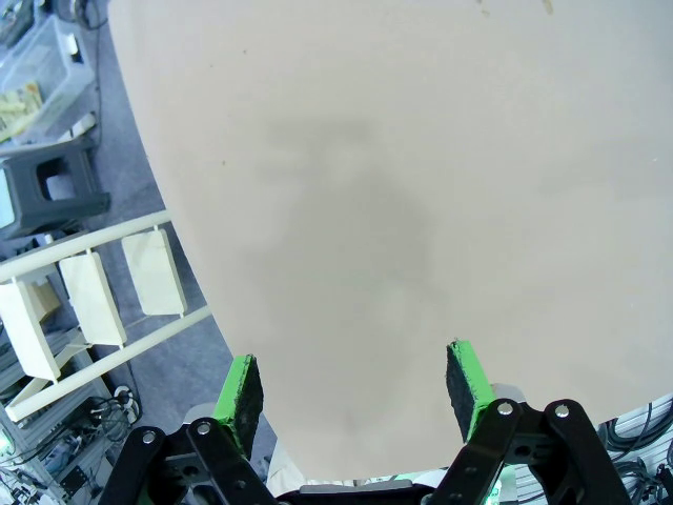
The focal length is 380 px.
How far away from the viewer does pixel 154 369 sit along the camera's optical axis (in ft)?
5.105

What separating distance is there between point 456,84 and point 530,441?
0.246m

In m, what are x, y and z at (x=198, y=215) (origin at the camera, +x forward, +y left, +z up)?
(0.329, 0.125, 0.039)

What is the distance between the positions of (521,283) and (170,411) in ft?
5.848

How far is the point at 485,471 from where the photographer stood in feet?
0.231

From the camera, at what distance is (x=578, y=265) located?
0.895ft

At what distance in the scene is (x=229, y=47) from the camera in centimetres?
27.5

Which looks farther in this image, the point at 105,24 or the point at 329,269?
the point at 105,24

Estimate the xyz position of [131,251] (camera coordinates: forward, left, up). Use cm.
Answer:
(116.3, 68.9, 2.0)

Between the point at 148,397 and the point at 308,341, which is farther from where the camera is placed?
the point at 148,397

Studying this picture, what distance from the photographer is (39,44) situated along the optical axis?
1.121 metres

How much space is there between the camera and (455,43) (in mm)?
242

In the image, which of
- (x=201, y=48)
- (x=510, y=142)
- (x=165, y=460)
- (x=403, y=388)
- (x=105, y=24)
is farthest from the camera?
(x=105, y=24)

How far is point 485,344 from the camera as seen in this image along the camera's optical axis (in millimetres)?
312

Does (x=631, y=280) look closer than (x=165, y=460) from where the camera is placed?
No

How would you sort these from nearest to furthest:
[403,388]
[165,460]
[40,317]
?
1. [165,460]
2. [403,388]
3. [40,317]

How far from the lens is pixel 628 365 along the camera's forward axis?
28.8 centimetres

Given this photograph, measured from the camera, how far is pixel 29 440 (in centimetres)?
111.3

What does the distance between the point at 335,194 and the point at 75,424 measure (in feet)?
6.797

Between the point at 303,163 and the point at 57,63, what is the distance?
160.3 centimetres

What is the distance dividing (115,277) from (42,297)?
0.650 meters

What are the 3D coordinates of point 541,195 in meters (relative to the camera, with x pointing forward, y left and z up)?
(0.264, -0.159, 0.049)

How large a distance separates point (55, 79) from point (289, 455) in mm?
1681
